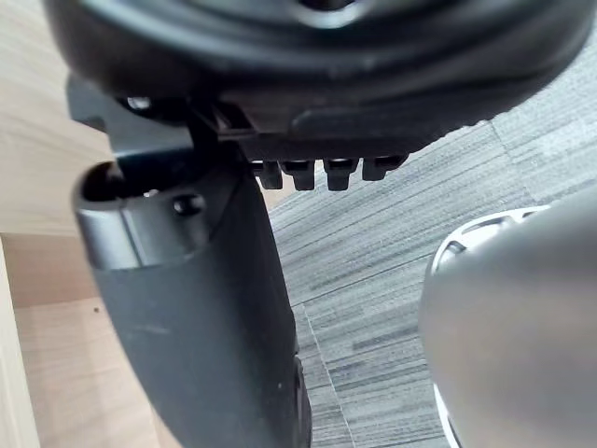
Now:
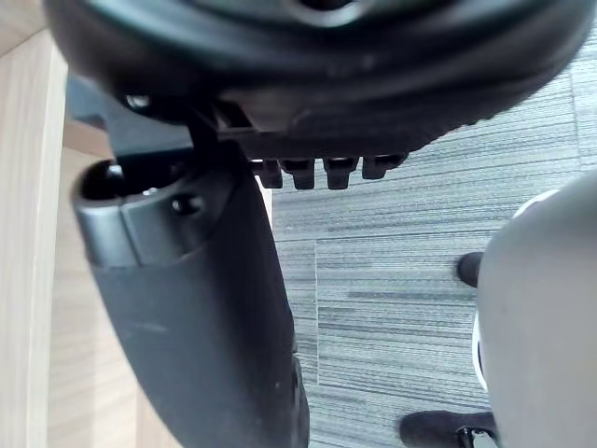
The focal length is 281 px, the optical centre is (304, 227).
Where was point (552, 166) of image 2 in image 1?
[486, 167]
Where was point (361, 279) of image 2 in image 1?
[359, 328]
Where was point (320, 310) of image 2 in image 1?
[331, 373]
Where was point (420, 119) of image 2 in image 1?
on the gripper
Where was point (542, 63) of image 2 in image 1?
on the gripper
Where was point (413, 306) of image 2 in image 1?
[417, 339]
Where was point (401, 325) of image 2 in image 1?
[414, 362]
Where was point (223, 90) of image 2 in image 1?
on the gripper
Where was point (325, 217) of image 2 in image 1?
[303, 278]
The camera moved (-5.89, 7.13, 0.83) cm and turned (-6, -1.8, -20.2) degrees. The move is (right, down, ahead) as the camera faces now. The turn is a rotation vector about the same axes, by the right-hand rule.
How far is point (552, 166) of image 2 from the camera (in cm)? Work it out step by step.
Match in image 1: (486, 167)
Lens distortion: small
With the camera's turn undone = (486, 167) rotated by (6, 1.8, 20.2) degrees = (517, 206)
Shift in y = 206 − 166 = 40 px
Pixels from centre = 206 − 227 = -21 px
Depth = (focal length × move down − pixels from centre × move ahead) ÷ shift = (281 × 7.13 − (-21) × 0.83) ÷ 40 = (2003.53 − (-17.43)) ÷ 40 = 2020.96 ÷ 40 = 50.5 cm
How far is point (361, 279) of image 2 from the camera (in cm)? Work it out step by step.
Match in image 1: (359, 328)
Lens distortion: small
With the camera's turn undone = (359, 328) rotated by (6, 1.8, 20.2) degrees = (334, 311)
Shift in y = 311 − 279 = 32 px
Pixels from centre = 311 − 227 = 84 px
Depth = (focal length × move down − pixels from centre × move ahead) ÷ shift = (281 × 7.13 − 84 × 0.83) ÷ 32 = (2003.53 − 69.72) ÷ 32 = 1933.81 ÷ 32 = 60.4 cm
